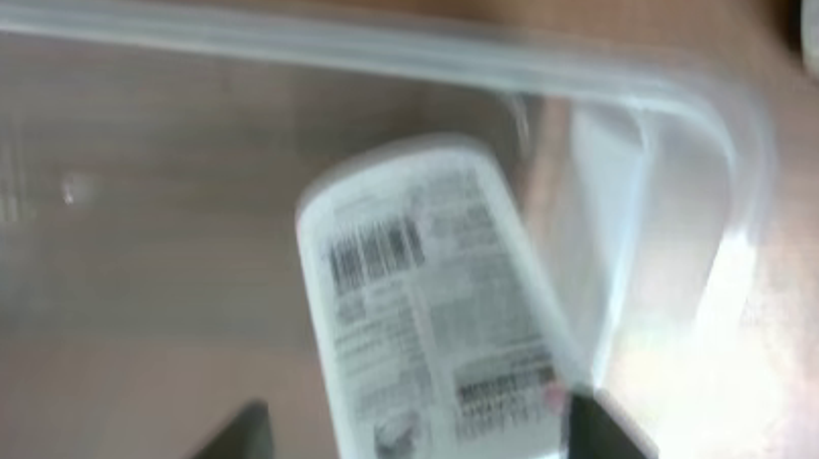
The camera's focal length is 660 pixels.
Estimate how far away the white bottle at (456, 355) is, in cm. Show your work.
Physical size ≈ 6.0 cm
Edge pixels: (325, 382), (566, 334)
Size in pixels = √((566 − 325)² + (382 − 334)²) = 246 px
Distance from the camera = focal length × physical size / size in pixels = 660 × 6.0 / 246 = 16.1 cm
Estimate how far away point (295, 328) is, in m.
0.232
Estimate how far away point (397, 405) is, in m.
0.149
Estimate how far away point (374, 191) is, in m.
0.181
